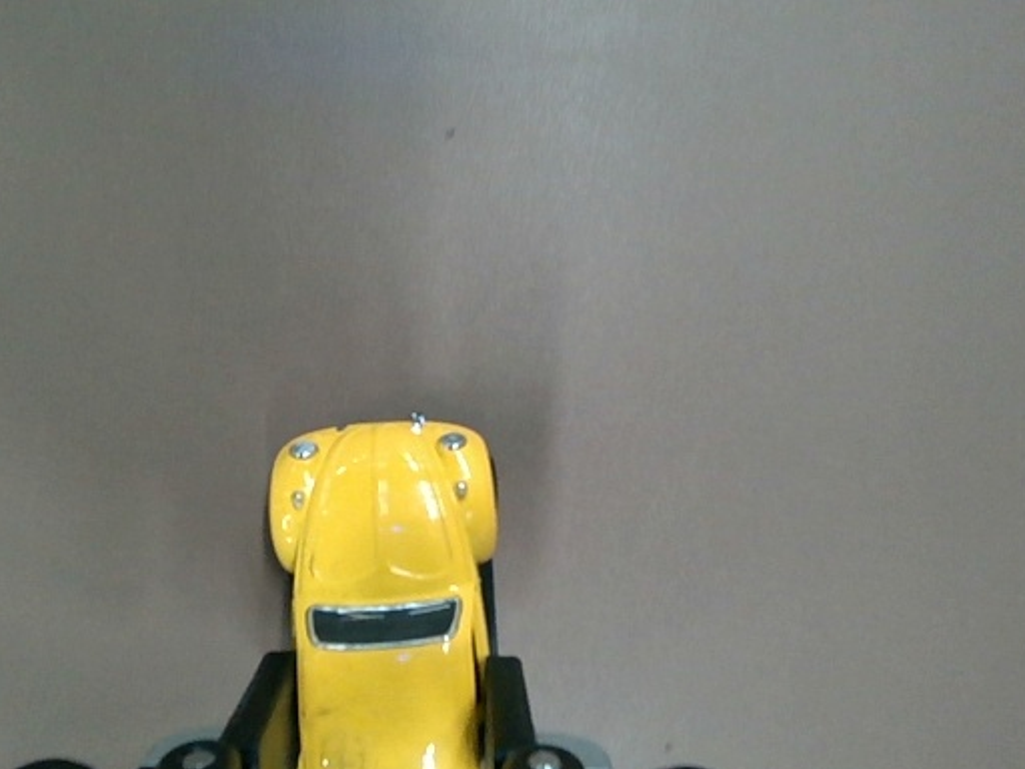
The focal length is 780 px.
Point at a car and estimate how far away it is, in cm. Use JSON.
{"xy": [383, 505], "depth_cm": 14.6}
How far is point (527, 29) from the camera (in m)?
0.18
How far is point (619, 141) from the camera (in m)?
0.18
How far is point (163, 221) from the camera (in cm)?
17.5
